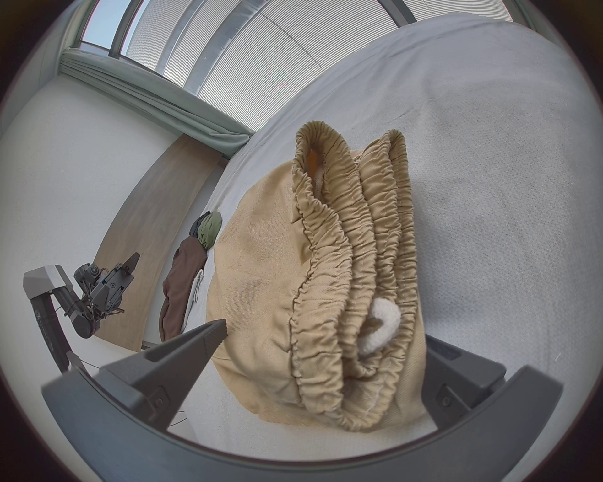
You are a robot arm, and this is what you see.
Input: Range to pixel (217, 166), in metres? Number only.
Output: 1.155
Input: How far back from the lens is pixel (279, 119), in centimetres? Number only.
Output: 59.4
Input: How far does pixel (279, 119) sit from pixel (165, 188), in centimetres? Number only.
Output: 84.5
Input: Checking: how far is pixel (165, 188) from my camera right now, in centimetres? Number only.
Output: 83.6
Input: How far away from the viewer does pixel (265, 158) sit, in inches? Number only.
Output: 15.7
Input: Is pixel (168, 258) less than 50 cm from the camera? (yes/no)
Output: No
